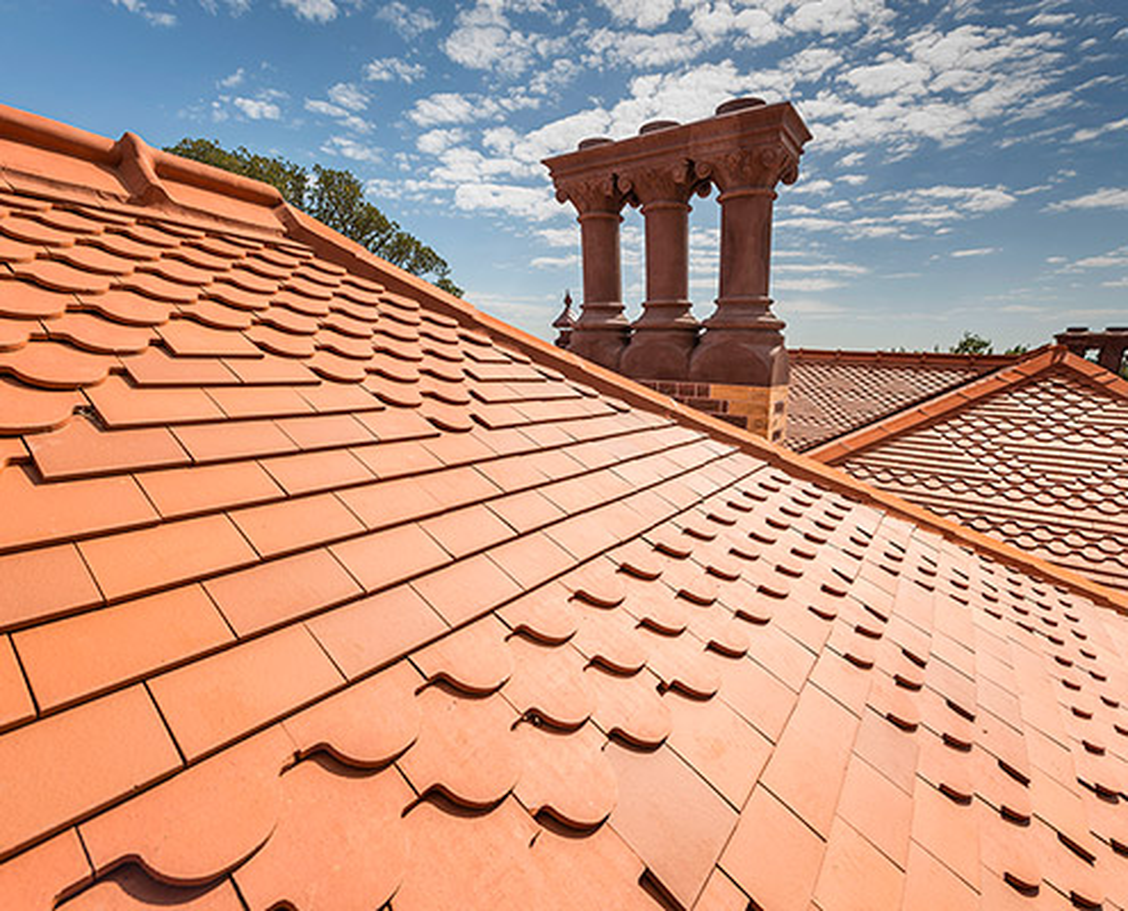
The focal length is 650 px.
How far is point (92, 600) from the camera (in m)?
1.508
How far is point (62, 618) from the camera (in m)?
1.483
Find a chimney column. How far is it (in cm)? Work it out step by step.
Position in the image: (746, 272)
Opposite edges: (739, 383), (753, 146)
Size in the image = sqrt((753 - 739)^2 + (383 - 146)^2) = 237 px
Real size: about 170.0 cm
Distance = focal length * real size / size in the image = 650 * 170.0 / 237 = 466.2 cm
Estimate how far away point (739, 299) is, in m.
4.731
